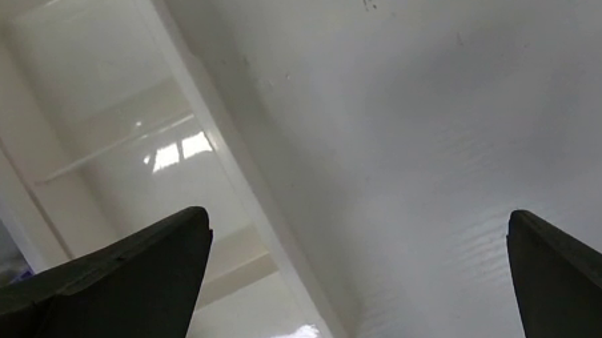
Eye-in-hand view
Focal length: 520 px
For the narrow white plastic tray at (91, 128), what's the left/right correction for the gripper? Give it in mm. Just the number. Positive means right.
-142
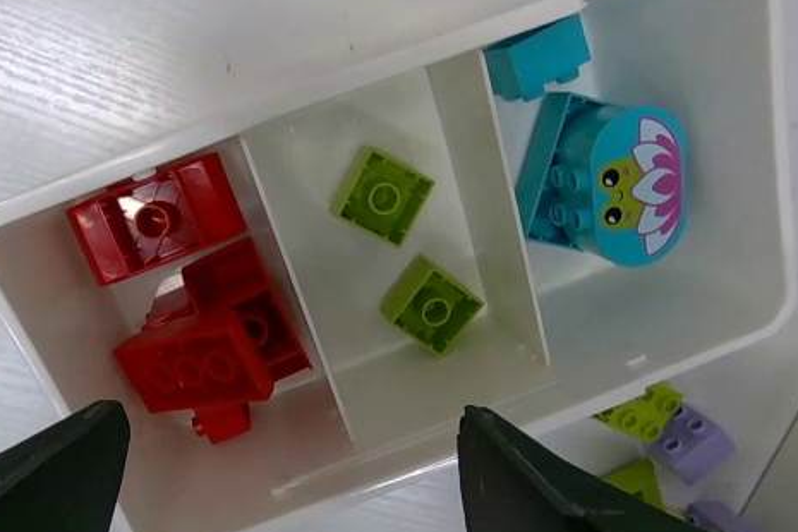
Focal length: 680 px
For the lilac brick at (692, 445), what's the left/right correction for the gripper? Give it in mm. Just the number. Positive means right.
206
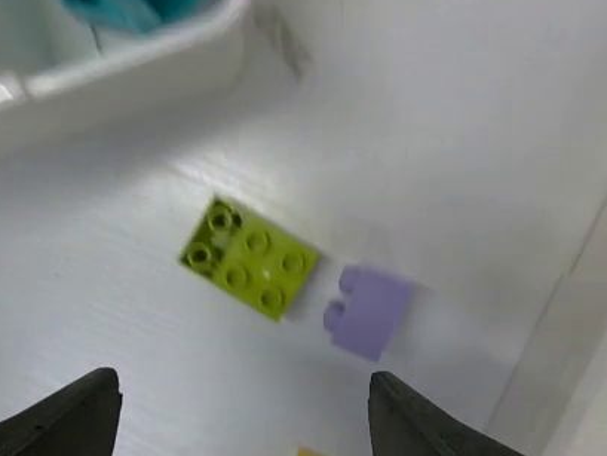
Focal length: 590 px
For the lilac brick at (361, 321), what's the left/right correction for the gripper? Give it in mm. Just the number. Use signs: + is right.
41
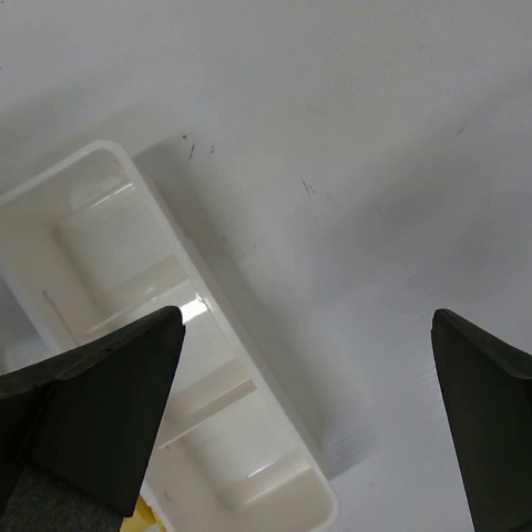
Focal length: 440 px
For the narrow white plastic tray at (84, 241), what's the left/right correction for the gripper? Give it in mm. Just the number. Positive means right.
-164
